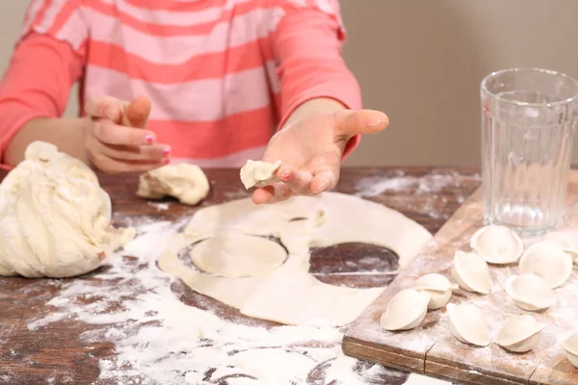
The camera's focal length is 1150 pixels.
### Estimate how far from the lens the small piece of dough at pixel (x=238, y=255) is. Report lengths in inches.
The small piece of dough at pixel (x=238, y=255) sits 35.5 inches from the camera.

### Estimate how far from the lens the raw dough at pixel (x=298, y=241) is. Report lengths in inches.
The raw dough at pixel (x=298, y=241) sits 35.8 inches from the camera.

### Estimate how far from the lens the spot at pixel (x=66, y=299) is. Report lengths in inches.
The spot at pixel (x=66, y=299) sits 33.4 inches from the camera.

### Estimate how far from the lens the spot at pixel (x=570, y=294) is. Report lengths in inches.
The spot at pixel (x=570, y=294) sits 31.9 inches from the camera.

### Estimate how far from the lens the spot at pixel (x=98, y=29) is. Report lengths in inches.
The spot at pixel (x=98, y=29) sits 45.0 inches from the camera.

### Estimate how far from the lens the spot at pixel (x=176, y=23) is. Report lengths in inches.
The spot at pixel (x=176, y=23) sits 44.5 inches from the camera.

